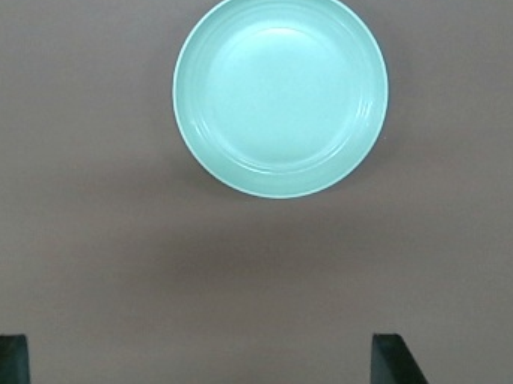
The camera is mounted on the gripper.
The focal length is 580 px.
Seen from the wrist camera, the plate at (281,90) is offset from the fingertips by 5 cm right.
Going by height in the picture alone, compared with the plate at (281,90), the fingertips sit lower.
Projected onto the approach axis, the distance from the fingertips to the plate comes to 39 cm.
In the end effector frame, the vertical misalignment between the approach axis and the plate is 6 cm up.
